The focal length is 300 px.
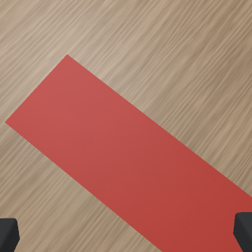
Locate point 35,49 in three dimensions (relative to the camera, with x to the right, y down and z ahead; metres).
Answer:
(-0.063, -0.054, 0.209)

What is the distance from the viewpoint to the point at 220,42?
0.216 metres

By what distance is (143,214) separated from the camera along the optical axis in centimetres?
16.2

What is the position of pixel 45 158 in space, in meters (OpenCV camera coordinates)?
(-0.052, 0.021, 0.194)

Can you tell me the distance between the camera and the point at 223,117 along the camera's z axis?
0.671 ft

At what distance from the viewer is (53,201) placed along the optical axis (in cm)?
18.8

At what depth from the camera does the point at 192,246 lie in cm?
15.9

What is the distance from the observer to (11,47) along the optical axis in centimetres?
20.8

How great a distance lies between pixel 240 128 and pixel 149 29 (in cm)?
9.5

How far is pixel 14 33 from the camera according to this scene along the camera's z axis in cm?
21.1

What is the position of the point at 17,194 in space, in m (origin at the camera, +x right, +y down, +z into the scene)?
(-0.068, 0.044, 0.188)

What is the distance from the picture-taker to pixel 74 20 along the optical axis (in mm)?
215

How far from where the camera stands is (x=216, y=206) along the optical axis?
164 millimetres
